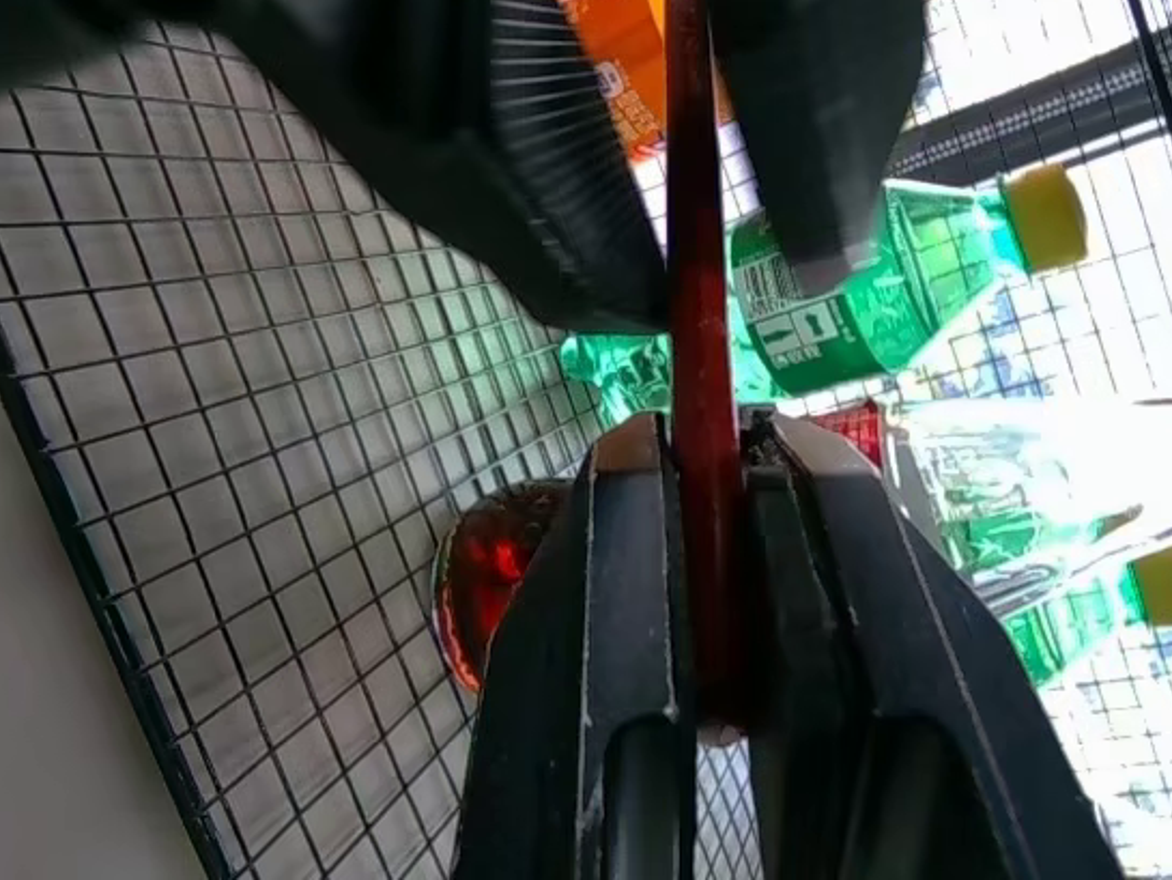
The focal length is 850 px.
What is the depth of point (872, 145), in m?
0.066
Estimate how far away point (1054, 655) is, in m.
0.280
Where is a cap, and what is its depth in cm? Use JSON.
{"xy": [1041, 196], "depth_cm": 22.8}
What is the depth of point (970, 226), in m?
0.232
